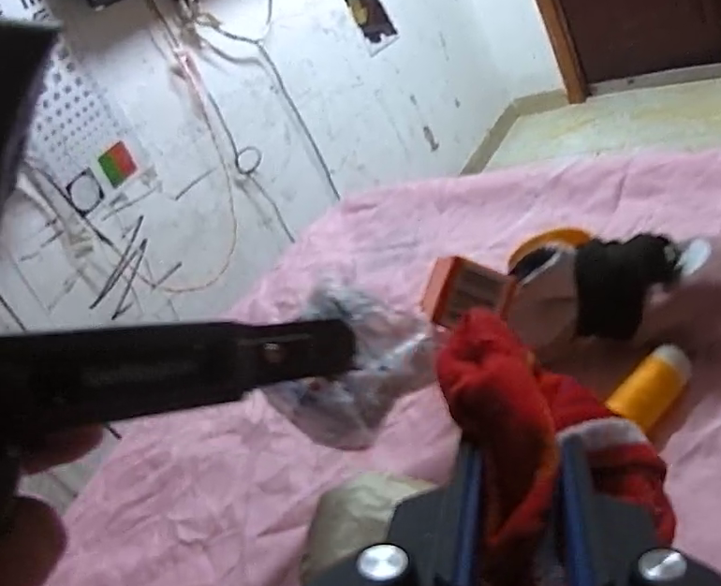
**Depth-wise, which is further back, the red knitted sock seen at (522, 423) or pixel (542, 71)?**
pixel (542, 71)

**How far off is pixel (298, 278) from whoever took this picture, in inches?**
15.3

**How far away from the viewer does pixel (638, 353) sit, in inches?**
7.8

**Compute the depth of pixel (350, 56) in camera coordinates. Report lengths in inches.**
66.5

